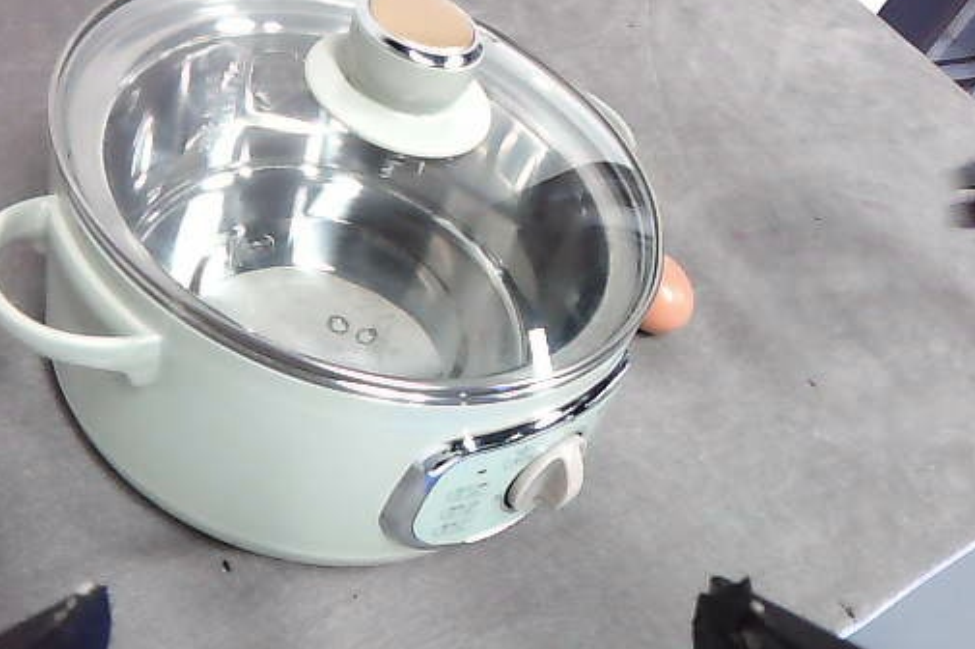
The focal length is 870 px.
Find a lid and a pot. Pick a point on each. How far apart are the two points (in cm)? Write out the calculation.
Lid: at (250, 157), depth ≈ 41.5 cm
Pot: at (348, 244), depth ≈ 46.4 cm
Offset in the image plane ≈ 5.3 cm
Depth offset = 46.4 - 41.5 = 4.9 cm
Total distance = sqrt(offset in the image plane^2 + depth offset^2) = sqrt(5.3^2 + 4.9^2) = 7.2 cm
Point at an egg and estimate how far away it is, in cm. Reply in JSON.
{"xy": [670, 311], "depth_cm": 52.9}
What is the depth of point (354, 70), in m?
0.301
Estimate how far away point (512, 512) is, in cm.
34.6
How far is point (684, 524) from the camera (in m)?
0.461
